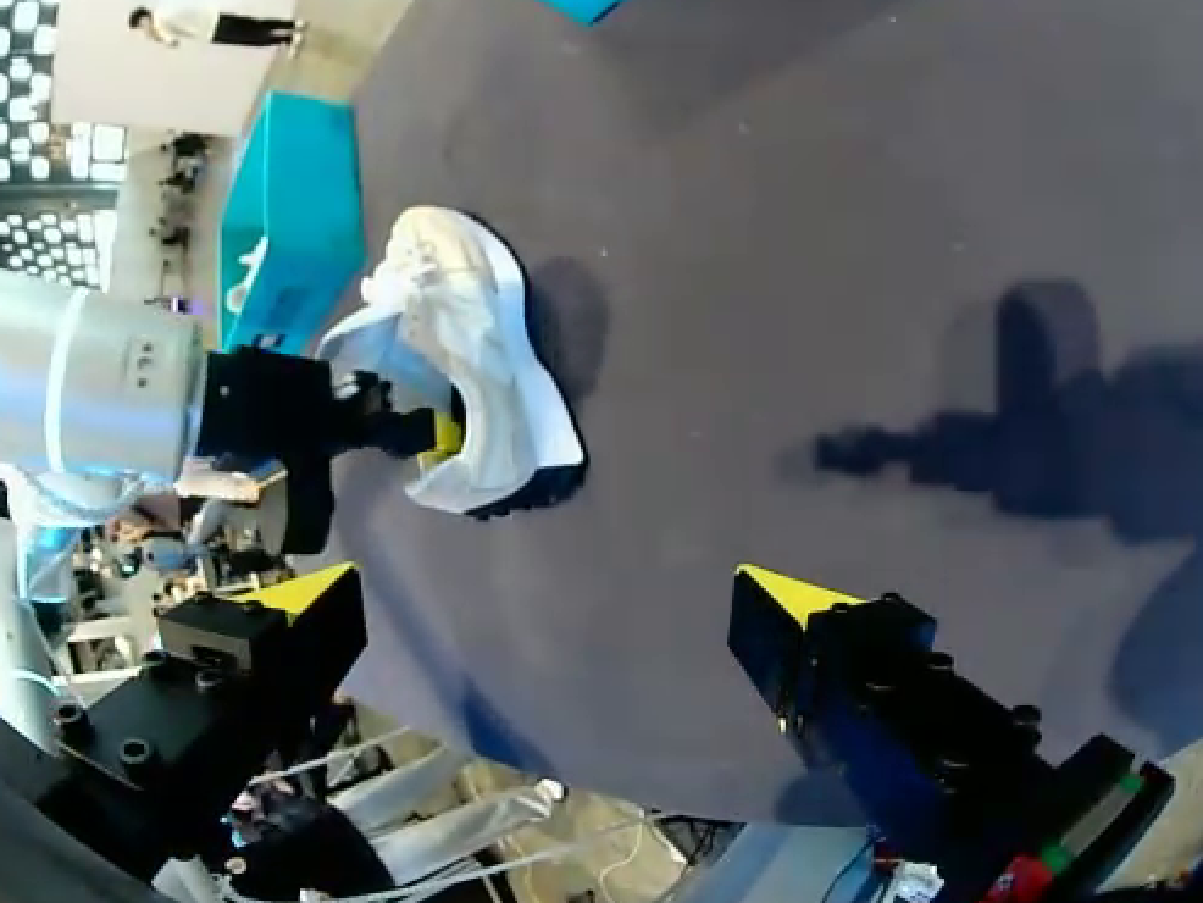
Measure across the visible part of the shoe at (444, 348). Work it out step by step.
Actual size ≈ 24.2 cm
Edge pixels: (386, 252), (537, 500)
Apparent size = √((537 − 386)² + (500 − 252)²) = 290 px
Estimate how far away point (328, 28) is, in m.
3.156
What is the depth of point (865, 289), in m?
0.232
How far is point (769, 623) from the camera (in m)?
0.087
